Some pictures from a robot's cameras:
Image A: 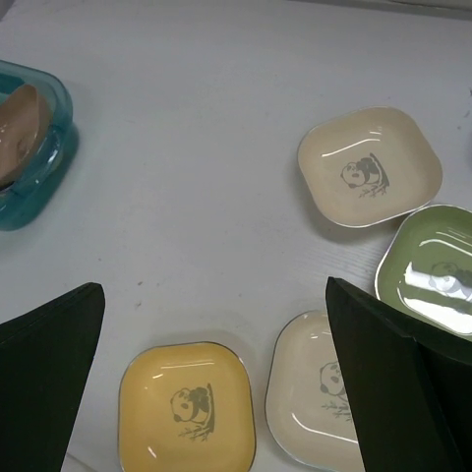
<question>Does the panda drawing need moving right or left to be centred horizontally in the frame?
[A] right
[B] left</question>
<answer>B</answer>
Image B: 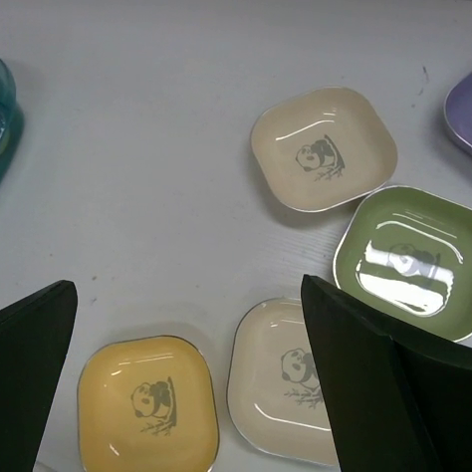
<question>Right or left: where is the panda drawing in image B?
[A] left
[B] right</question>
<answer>A</answer>
